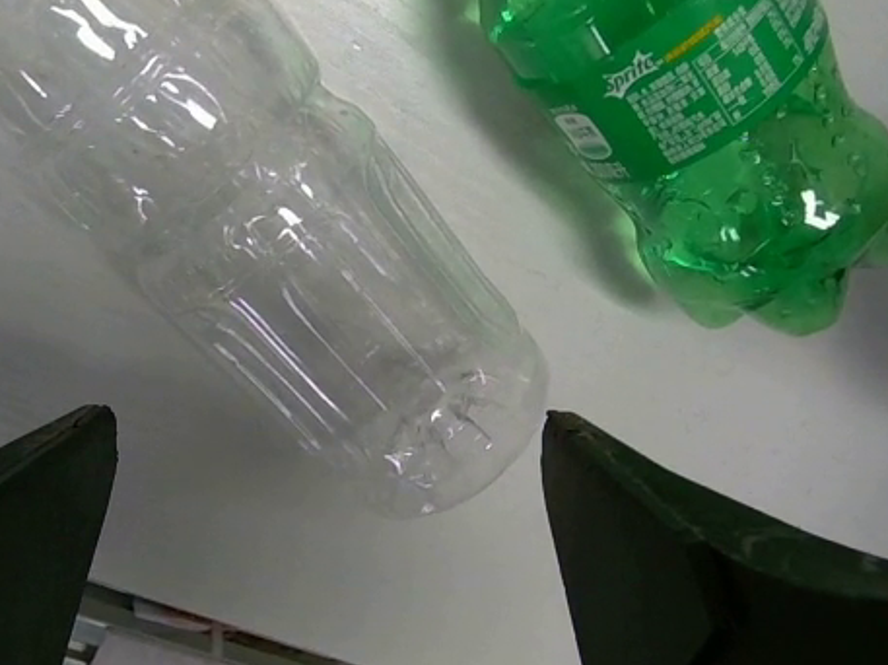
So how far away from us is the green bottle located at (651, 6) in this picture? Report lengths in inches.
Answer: Approx. 5.8 inches
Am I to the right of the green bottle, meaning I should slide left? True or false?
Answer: False
